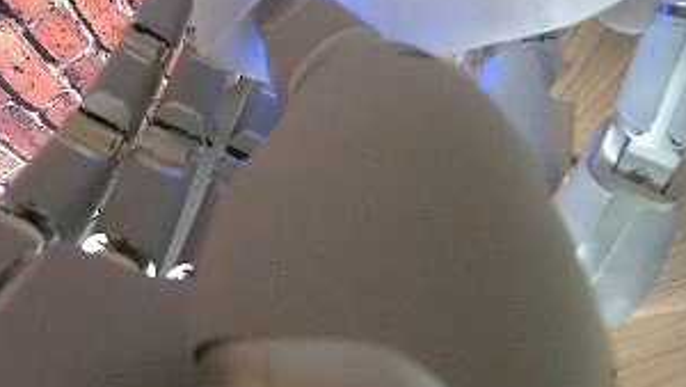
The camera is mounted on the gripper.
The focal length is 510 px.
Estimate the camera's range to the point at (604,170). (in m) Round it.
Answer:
Looks like 0.17 m.
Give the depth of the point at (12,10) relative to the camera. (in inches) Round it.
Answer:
22 in, roughly.
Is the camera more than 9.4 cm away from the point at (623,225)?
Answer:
Yes
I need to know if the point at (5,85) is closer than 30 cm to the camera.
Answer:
No
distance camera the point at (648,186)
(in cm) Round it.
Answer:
Close to 16 cm.
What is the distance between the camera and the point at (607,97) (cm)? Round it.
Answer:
Around 31 cm.
